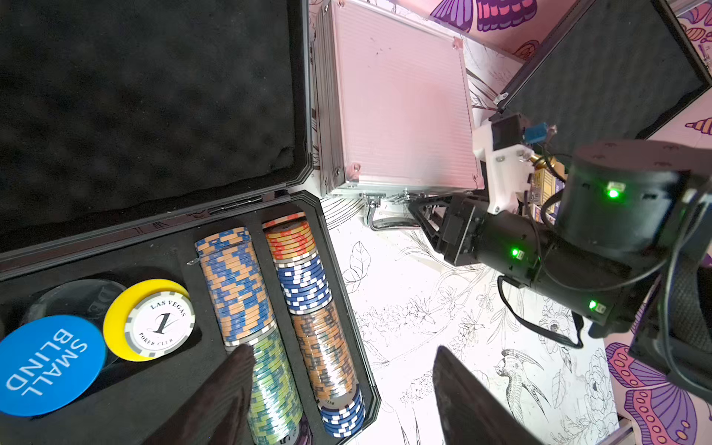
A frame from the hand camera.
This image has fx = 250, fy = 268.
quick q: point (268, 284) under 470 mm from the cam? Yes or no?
Yes

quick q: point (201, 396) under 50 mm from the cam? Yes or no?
No

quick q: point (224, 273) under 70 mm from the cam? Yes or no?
No

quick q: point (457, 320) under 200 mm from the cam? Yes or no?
No

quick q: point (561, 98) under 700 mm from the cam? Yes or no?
Yes

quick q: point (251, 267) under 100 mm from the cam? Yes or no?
No

